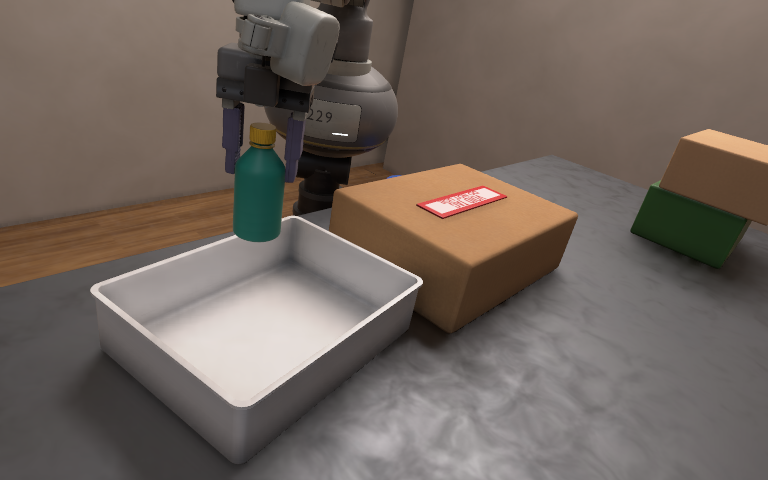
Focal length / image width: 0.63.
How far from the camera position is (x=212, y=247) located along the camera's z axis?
70.7cm

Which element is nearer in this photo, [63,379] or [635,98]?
[63,379]

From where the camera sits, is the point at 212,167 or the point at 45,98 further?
the point at 212,167

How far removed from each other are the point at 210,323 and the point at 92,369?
0.496 ft

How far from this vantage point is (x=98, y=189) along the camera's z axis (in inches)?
91.06

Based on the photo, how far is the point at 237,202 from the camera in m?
0.56

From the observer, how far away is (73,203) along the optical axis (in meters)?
2.26

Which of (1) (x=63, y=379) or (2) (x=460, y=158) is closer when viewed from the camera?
(1) (x=63, y=379)

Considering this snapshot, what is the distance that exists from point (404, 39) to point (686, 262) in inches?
104.56

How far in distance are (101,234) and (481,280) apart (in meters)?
1.99

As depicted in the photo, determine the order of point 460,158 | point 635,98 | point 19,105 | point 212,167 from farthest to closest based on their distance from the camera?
point 460,158 → point 212,167 → point 635,98 → point 19,105

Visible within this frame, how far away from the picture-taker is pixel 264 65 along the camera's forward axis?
0.48m

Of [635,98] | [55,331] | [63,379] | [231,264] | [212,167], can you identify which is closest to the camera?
[63,379]

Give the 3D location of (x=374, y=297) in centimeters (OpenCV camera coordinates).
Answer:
(-1.5, 9.1, 78.5)

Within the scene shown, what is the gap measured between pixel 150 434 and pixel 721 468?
0.69 meters

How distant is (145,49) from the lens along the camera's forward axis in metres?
2.20

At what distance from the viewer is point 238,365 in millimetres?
628

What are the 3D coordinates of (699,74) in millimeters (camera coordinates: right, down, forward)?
(1412, -741, 2209)

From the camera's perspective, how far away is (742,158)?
3.607 feet

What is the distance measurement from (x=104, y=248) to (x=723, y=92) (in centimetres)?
275.8

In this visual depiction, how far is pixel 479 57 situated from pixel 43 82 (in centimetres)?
218.9

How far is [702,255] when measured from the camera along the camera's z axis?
3.952 feet

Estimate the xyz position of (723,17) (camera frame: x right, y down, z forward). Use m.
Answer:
(1.449, -0.950, 2.106)
